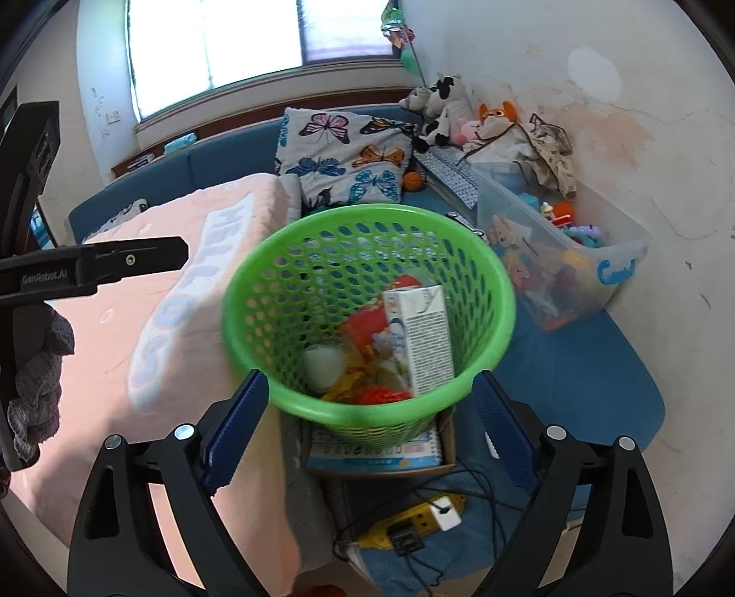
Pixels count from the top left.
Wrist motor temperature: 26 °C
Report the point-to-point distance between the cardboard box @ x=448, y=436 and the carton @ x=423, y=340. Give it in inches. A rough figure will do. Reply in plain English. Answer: The carton @ x=423, y=340 lies at a distance from the cardboard box @ x=448, y=436 of about 8 inches.
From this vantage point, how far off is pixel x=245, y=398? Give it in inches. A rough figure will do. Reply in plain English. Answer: Relative to the camera, pixel x=245, y=398 sits at a depth of 3 inches.
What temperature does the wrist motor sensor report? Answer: 26 °C
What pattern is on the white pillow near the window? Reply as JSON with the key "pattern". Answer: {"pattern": "butterflies"}
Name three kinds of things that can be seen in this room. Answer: Basket, stuffed toys, power strip
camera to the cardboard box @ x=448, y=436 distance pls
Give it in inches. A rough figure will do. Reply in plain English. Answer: The depth of the cardboard box @ x=448, y=436 is 14 inches.
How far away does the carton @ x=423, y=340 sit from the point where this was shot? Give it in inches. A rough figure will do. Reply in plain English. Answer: The carton @ x=423, y=340 sits 10 inches from the camera.
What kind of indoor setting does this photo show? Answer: A lived-in room at home
